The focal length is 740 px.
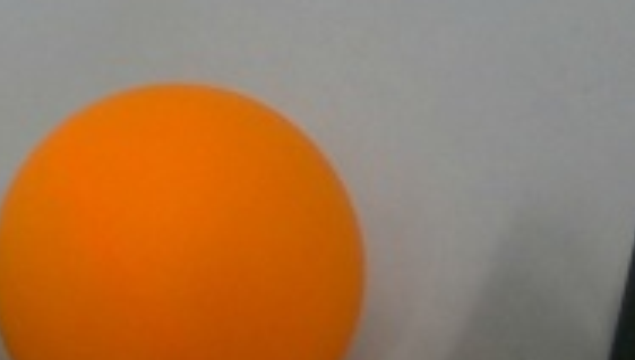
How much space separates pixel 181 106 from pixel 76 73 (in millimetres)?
51

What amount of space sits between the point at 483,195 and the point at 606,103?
27 mm

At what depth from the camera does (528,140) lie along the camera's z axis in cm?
12.0

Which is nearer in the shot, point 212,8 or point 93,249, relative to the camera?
point 93,249

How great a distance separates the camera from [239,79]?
0.119m

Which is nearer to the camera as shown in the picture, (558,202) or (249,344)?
(249,344)

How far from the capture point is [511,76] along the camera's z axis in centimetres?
12.5

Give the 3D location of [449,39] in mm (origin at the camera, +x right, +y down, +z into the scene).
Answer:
(21, -23, 128)

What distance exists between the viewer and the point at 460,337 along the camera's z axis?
102 millimetres

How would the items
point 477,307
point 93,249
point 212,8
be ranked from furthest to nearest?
point 212,8 > point 477,307 > point 93,249

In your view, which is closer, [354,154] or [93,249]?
[93,249]

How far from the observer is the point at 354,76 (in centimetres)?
12.2

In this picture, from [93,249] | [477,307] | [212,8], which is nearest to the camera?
[93,249]

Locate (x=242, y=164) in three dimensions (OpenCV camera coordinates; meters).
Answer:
(-0.007, -0.001, 0.069)

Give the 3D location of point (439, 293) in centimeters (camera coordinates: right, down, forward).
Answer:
(1.6, 1.6, 10.5)

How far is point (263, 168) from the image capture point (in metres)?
0.070

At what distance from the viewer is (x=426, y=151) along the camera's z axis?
0.116 m

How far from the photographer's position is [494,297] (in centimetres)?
10.6

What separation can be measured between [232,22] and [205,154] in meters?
0.061

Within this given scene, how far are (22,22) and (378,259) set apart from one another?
0.070 metres

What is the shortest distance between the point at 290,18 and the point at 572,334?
0.214ft

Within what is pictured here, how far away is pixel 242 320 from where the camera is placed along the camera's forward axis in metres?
0.067
